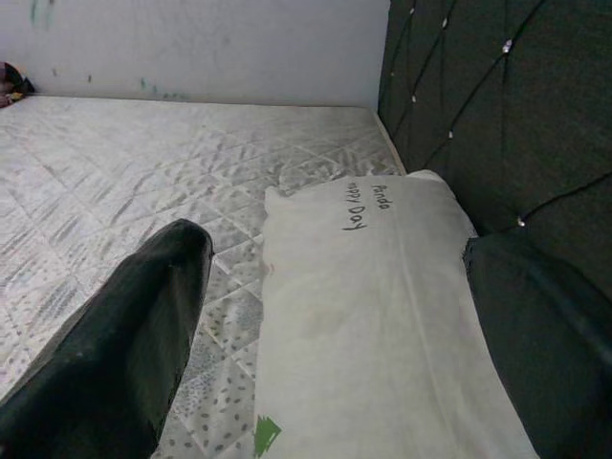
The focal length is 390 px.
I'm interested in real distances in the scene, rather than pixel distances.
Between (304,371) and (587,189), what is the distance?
0.331m

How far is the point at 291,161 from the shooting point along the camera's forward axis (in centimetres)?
104.1

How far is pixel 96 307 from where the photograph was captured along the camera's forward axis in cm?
6.3

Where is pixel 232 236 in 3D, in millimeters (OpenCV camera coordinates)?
(-140, 22, 758)

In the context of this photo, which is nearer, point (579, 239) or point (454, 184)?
point (579, 239)

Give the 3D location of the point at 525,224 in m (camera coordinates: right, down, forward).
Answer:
(0.276, -0.002, 0.487)

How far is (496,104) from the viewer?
56.1cm

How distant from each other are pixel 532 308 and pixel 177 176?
0.949 meters

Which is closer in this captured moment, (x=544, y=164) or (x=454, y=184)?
(x=544, y=164)

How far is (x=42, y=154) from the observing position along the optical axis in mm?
1019

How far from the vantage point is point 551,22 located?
449 mm

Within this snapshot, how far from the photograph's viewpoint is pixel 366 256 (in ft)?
1.514

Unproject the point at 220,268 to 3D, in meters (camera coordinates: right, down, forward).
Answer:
(-0.148, 0.075, 0.684)

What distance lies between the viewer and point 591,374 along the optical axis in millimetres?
62

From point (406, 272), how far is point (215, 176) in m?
0.643

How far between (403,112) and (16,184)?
3.128 ft

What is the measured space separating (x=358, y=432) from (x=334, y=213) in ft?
0.999

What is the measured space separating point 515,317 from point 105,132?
128.0cm

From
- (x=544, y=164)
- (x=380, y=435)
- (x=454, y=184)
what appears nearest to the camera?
(x=380, y=435)

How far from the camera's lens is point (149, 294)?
2.68 inches

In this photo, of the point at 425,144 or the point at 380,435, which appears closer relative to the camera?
the point at 380,435

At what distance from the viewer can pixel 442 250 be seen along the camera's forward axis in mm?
463

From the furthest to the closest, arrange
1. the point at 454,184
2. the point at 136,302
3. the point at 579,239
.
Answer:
the point at 454,184, the point at 579,239, the point at 136,302
